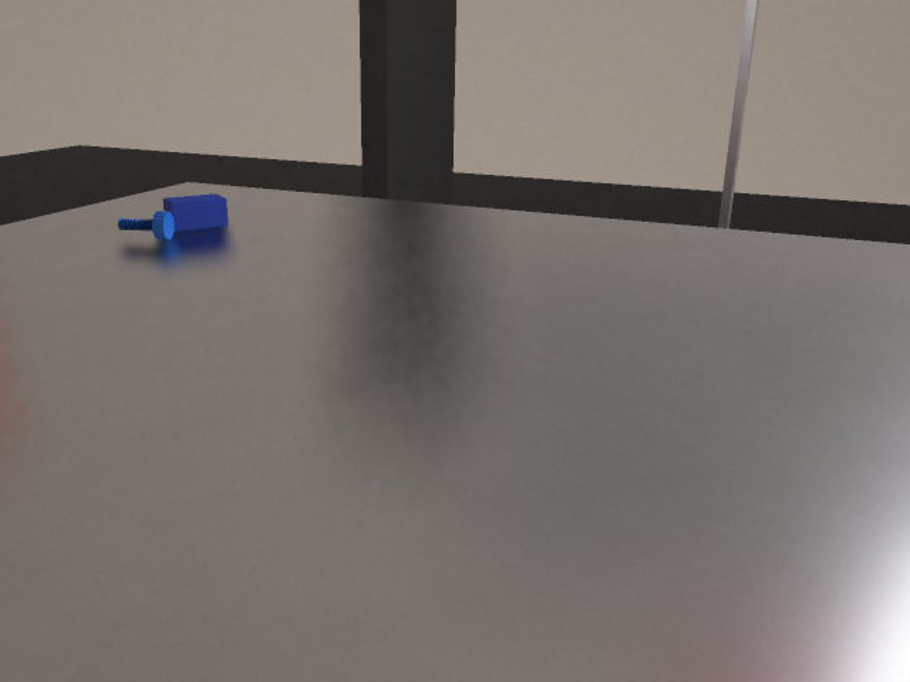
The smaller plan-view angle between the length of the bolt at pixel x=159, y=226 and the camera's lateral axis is 4 degrees.
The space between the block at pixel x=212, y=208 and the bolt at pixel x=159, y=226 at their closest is 0.7 in.
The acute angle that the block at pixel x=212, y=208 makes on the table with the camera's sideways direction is 34 degrees.
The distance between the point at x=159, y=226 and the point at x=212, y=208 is 3.1 in.
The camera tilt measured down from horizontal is 20 degrees.
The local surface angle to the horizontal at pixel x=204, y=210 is 90 degrees.
